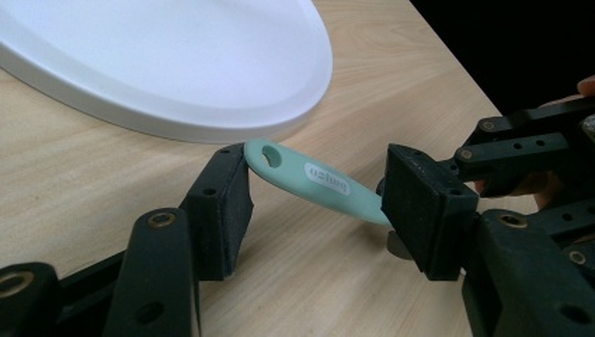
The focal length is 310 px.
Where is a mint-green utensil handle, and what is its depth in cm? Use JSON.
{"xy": [323, 184], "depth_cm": 10.1}
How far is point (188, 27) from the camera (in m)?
0.156
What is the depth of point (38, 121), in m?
0.107
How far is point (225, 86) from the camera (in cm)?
15.0
